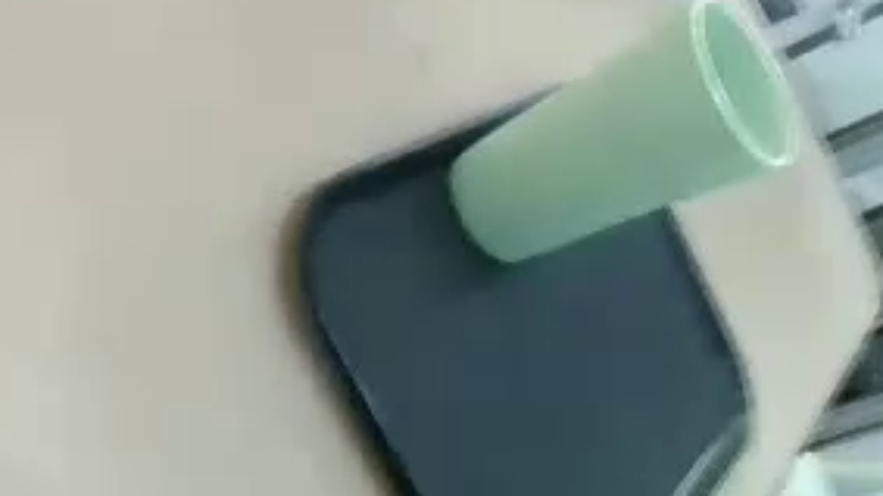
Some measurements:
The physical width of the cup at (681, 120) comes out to 7.1 centimetres.
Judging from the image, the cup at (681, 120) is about 17.4 centimetres long.
